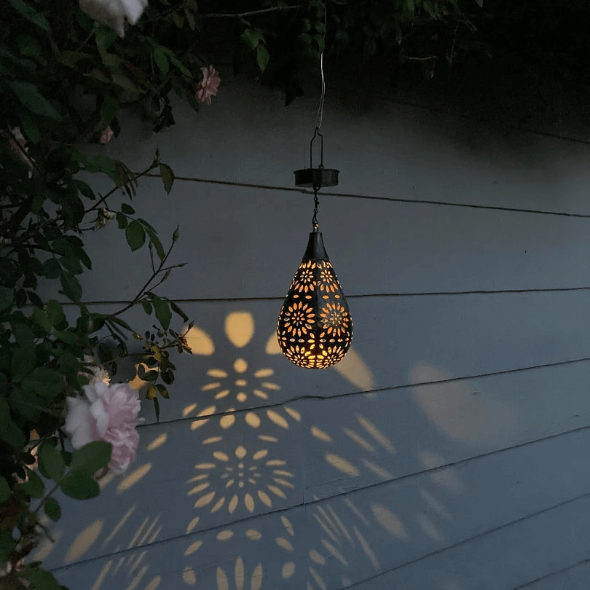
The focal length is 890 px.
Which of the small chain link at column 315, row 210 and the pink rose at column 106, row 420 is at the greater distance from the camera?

The small chain link

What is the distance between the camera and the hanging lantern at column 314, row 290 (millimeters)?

Approximately 1379 millimeters

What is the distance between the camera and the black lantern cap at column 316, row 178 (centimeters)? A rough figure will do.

Approximately 140 centimeters

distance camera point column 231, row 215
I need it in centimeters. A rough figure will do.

Approximately 152 centimeters

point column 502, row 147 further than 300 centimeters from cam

No

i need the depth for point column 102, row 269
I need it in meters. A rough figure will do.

Approximately 1.40 meters

